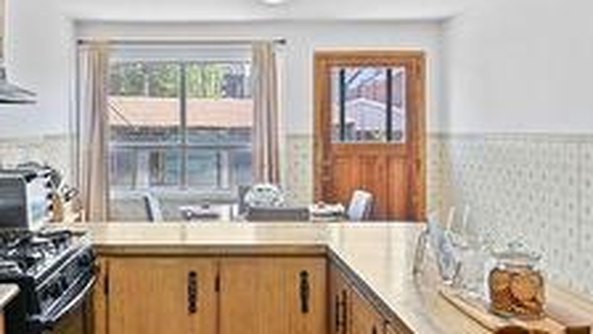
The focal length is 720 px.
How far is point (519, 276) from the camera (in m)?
1.804
